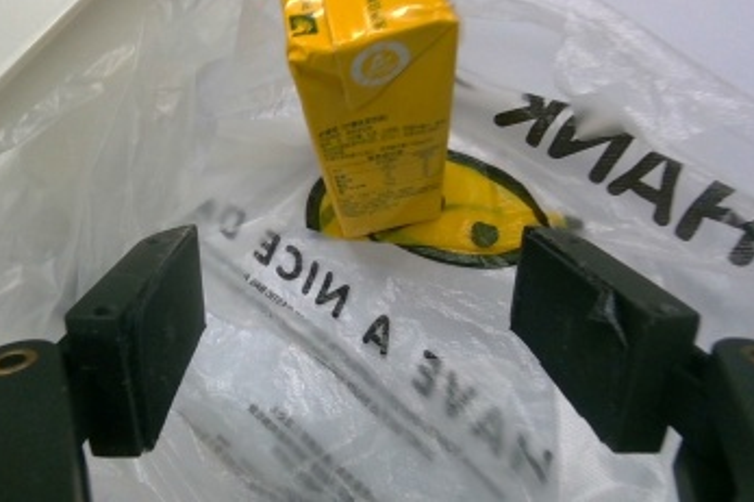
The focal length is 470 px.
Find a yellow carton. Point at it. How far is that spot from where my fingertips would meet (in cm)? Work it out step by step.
Where the fingertips would meet: at (368, 268), depth ≈ 11.2 cm
Yellow carton: at (372, 29), depth ≈ 10.8 cm
Forward = object depth − fingertip depth = 10.8 − 11.2 = -0.4 cm
Right of the fingertips ≈ 0.1 cm
Down from the fingertips ≈ -5.5 cm
Total distance = √(forward² + right² + down²) = √((-0.4)² + 0.1² + (-5.5)²) = 5.5 cm
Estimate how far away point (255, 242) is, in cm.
20.9
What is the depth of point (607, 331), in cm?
7.5
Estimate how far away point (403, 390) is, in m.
0.17
